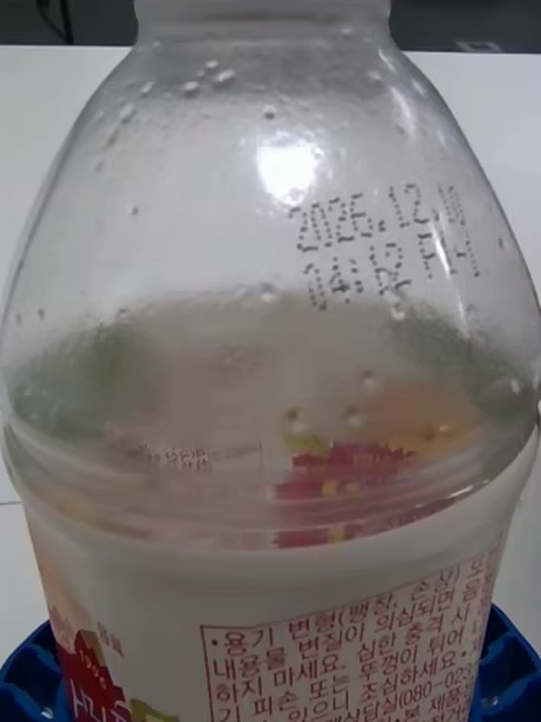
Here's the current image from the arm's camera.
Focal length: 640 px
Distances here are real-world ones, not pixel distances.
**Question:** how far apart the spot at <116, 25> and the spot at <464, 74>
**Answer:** 266.4 cm

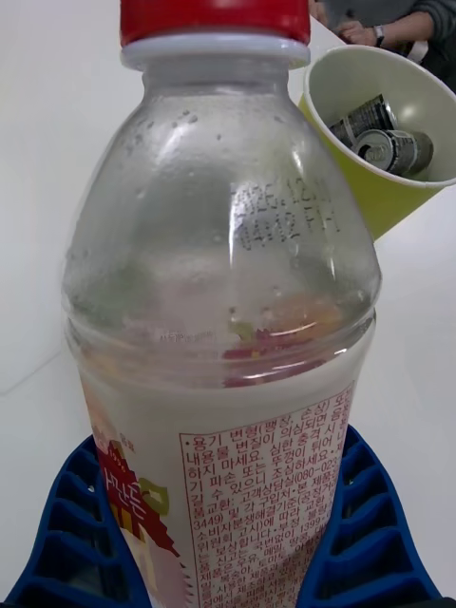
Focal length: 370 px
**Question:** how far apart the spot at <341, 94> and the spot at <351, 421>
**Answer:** 42.0 cm

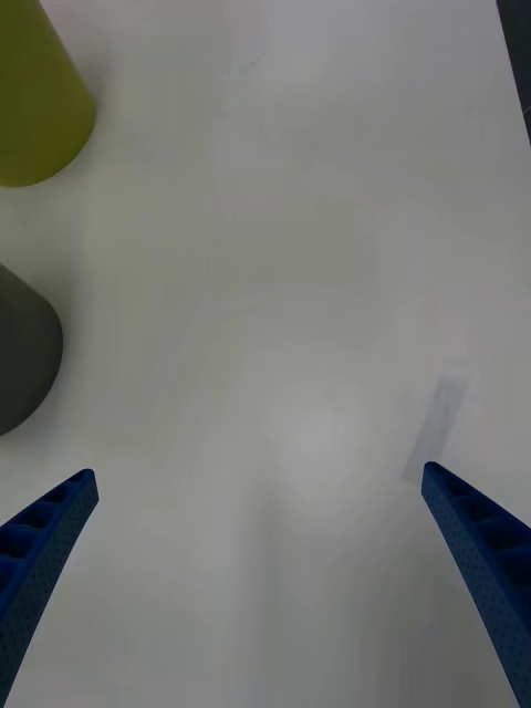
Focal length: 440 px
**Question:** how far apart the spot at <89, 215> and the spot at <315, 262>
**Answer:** 24.6 cm

